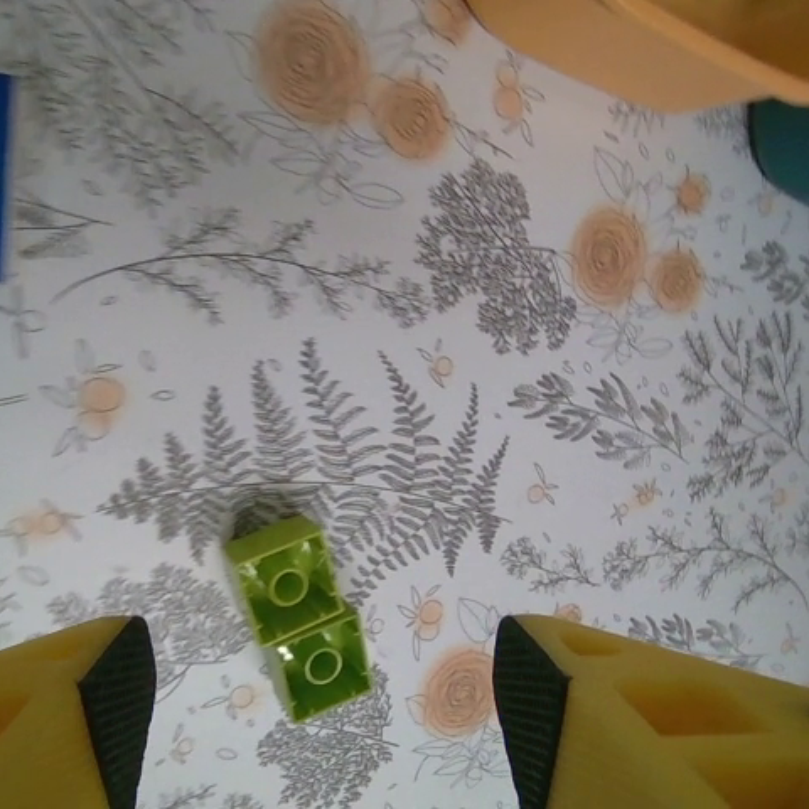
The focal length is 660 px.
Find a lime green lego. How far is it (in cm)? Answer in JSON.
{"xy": [282, 563], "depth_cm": 21.7}
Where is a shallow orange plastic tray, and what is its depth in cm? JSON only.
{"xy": [664, 54], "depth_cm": 21.2}
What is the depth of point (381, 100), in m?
0.23
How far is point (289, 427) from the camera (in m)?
0.23
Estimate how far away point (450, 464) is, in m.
0.26
